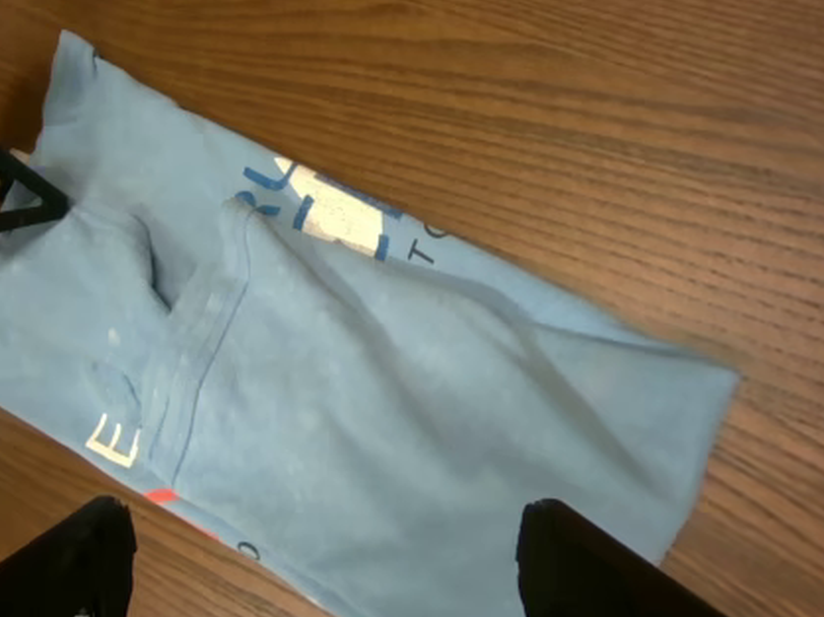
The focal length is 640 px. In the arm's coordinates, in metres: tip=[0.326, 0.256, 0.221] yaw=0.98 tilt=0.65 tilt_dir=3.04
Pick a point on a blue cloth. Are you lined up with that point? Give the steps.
Blue cloth: pixel (310, 369)
Going straight down, the gripper lands at: (479, 433)
Error right in the image ≈ -0.084 m
Error up in the image ≈ 0.029 m
Image right, in the arm's axes = (cos(yaw), sin(yaw)) = (cos(0.98), sin(0.98)) = (0.557, 0.830)
Image up, in the arm's axes = (-sin(yaw), cos(yaw)) = (-0.830, 0.557)
Move = error right × image right + error up × image up = -0.084 × (0.557, 0.830) + 0.029 × (-0.830, 0.557) = (-0.071, -0.054) m
Target = tip + move = (0.326, 0.256) + (-0.071, -0.054) = (0.255, 0.202) m
Length of the move = √((-0.071)² + (-0.054)²) = 0.089 m
Lined up (within 0.02 m)? 0.089 ≥ 0.02, so no
